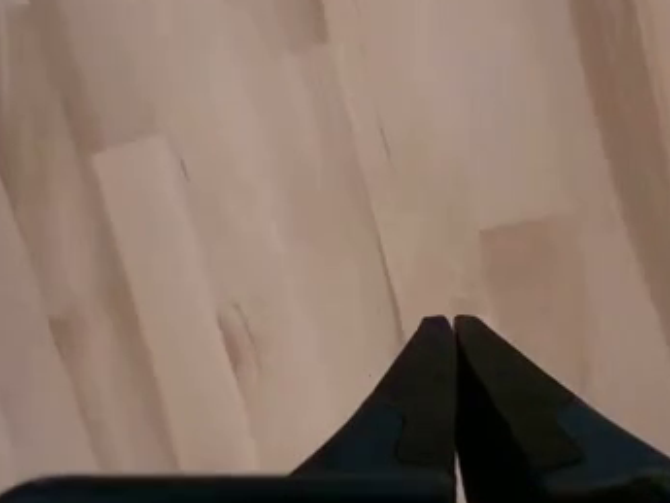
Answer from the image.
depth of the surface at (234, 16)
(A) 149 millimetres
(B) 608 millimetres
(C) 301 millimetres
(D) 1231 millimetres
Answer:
(C) 301 millimetres
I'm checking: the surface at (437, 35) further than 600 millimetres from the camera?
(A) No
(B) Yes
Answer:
(A) No
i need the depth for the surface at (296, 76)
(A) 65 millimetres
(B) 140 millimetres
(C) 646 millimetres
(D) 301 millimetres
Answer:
(D) 301 millimetres
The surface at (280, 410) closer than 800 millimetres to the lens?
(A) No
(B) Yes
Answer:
(B) Yes
